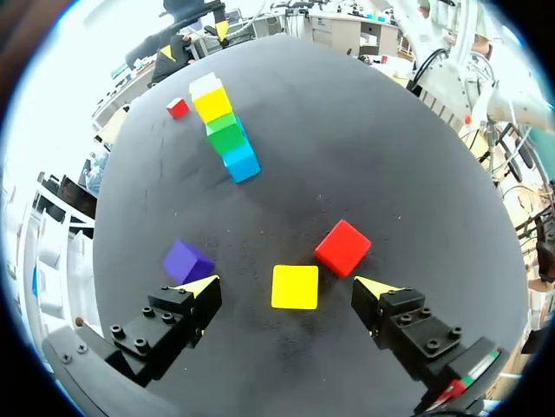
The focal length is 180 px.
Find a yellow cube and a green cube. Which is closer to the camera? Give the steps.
Yellow cube: pixel (296, 282), depth ≈ 11.9 cm
Green cube: pixel (224, 132), depth ≈ 14.8 cm
Compare the depths: 11.9 < 14.8
Closer to the camera: yellow cube
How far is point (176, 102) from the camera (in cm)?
25.3
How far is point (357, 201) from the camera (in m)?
0.166
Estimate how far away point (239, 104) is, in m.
0.256
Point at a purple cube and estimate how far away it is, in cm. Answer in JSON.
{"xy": [187, 265], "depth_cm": 13.2}
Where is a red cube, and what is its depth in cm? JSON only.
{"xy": [345, 245], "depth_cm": 12.5}
